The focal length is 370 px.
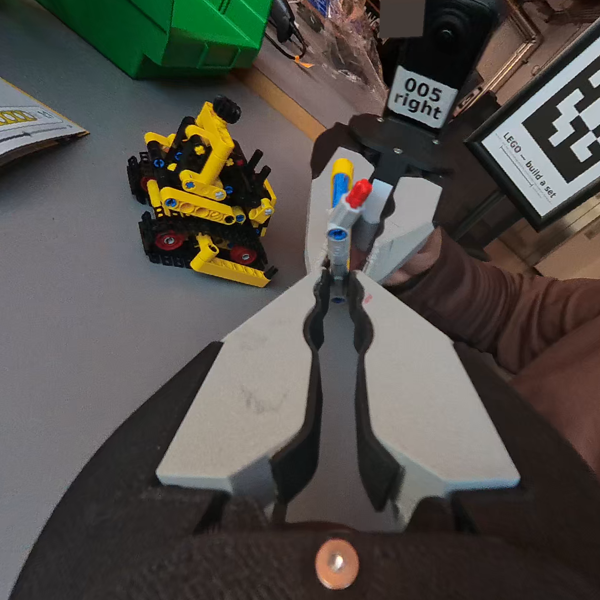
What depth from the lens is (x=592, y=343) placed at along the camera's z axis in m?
0.308

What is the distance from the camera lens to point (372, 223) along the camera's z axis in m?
0.234

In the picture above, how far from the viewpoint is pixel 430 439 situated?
6.8cm

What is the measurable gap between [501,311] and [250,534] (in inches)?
16.53

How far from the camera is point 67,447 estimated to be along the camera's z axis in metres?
0.132

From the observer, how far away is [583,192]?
0.650 m

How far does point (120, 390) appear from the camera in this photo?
0.155m

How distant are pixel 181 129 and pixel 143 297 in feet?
0.291

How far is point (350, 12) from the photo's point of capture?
718 mm

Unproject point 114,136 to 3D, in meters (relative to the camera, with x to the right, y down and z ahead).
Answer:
(-0.120, -0.108, 0.263)

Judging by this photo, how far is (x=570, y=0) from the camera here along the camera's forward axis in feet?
14.926

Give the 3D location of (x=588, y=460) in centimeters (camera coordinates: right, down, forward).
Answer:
(21.2, 11.8, 24.3)

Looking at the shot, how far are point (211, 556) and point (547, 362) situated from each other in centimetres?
37.7

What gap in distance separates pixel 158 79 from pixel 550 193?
0.693 meters

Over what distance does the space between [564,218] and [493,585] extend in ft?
19.416

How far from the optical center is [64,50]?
0.975ft

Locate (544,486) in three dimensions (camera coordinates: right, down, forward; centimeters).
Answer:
(4.2, 3.2, 5.8)
